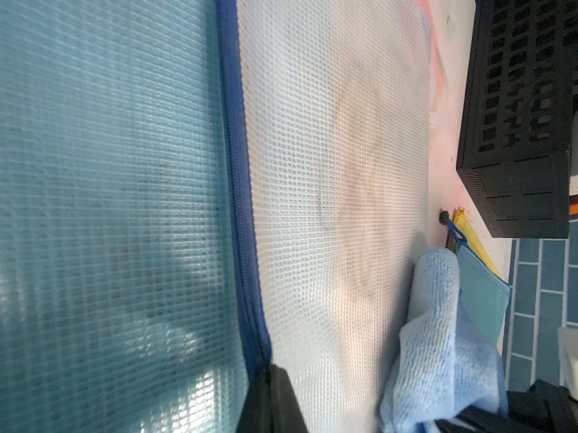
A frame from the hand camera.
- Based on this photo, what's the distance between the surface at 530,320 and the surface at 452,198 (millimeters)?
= 555
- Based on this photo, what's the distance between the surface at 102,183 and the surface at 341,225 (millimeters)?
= 124
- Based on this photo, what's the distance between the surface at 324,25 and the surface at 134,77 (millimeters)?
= 112
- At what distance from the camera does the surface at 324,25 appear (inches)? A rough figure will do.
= 6
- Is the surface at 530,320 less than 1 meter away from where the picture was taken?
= yes
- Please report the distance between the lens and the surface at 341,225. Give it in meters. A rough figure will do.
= 0.16
